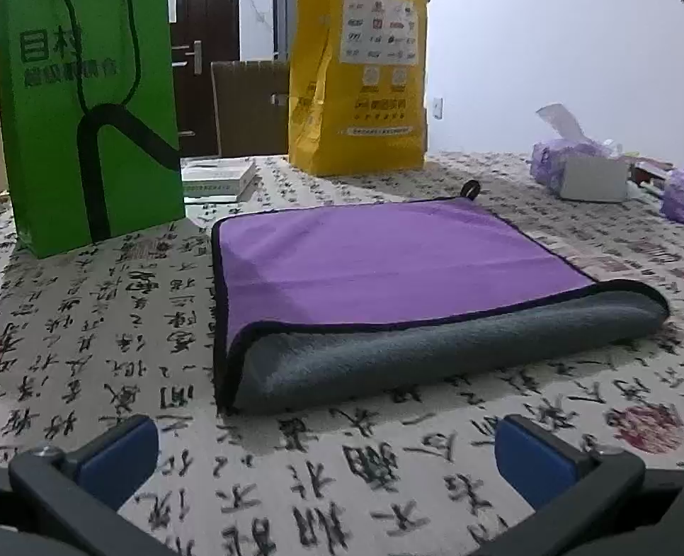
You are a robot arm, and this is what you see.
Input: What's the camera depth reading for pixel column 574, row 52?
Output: about 118.4 centimeters
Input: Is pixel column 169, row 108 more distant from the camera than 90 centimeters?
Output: no
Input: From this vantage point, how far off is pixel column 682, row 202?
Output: about 55.8 centimeters
